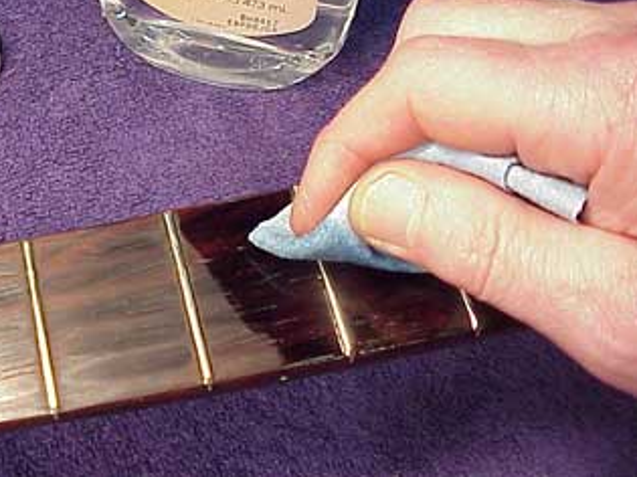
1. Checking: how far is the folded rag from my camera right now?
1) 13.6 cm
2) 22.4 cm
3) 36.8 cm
3) 36.8 cm
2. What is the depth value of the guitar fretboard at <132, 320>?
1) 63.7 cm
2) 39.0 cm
2) 39.0 cm
